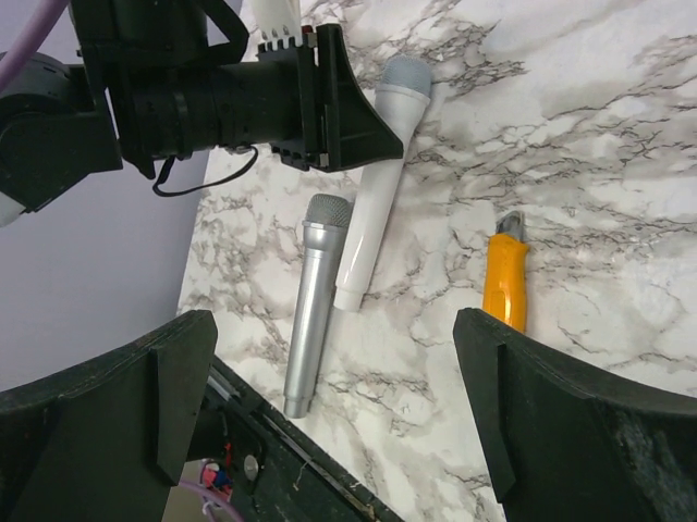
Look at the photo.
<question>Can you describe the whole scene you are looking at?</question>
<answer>I see a white marble-patterned surface with a white microphone, a silver microphone and an orange utility knife on it. Another black robotic arm reaches in from the upper left, with its gripper at the white microphone. My own dark gripper fingers show at the bottom corners of the view.</answer>
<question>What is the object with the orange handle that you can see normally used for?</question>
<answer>It is normally used for cutting things such as cardboard, tape or paper.</answer>
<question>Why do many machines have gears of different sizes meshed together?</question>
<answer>Gears of different sizes change the speed and turning force passed from one shaft to another.</answer>
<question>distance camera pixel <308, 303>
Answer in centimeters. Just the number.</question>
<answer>43.4</answer>
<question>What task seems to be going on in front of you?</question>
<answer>Handling objects on a tabletop</answer>
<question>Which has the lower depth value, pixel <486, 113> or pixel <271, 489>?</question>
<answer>pixel <486, 113></answer>
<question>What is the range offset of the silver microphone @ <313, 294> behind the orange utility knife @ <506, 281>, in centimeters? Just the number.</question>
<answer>13.4</answer>
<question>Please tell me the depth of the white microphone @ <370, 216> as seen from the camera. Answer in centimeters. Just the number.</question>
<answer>39.5</answer>
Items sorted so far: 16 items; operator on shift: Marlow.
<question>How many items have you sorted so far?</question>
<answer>16 items</answer>
